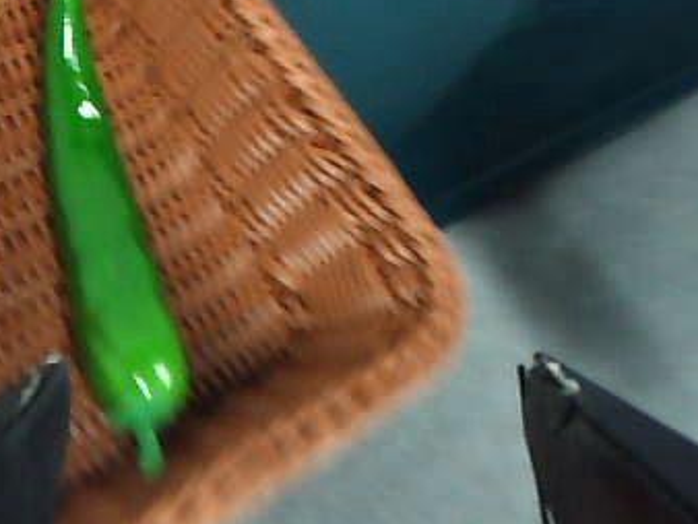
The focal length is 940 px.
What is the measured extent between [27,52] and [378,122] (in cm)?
14.3

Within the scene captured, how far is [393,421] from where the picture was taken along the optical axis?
1.141 ft

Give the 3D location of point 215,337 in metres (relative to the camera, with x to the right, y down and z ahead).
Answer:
(-0.047, 0.027, 0.330)

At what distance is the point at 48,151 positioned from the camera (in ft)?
1.045

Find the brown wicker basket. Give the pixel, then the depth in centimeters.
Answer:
(306, 221), 32.9 centimeters

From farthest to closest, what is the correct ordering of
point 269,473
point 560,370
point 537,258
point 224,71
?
point 537,258, point 224,71, point 269,473, point 560,370

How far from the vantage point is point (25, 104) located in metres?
0.342

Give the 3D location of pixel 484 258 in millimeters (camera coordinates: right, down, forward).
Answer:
(54, -1, 381)

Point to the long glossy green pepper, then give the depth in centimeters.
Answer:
[104, 225], 30.3 centimeters

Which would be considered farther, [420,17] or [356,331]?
[420,17]

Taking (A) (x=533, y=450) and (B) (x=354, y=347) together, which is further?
(B) (x=354, y=347)

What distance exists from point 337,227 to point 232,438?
82 mm

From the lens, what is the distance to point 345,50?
0.402 metres

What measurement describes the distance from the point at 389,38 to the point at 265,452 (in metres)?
0.213

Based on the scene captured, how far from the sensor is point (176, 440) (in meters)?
0.303

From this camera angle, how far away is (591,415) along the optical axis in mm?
113

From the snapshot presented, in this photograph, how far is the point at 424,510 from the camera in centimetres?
33.9

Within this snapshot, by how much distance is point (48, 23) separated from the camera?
32.5cm

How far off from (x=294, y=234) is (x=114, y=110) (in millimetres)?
87
